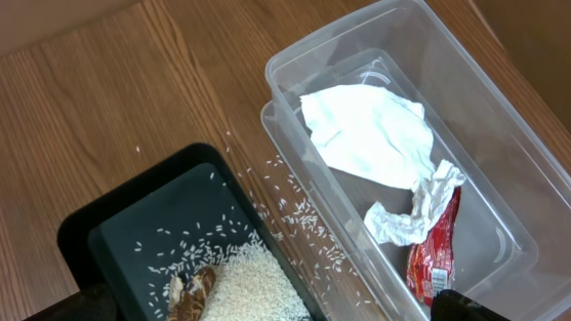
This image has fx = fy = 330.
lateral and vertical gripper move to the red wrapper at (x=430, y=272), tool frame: 7 inches right; 7 inches down
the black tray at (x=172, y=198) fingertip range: 12 inches
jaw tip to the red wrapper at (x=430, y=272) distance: 12 inches
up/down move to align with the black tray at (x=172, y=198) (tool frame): 4 inches down
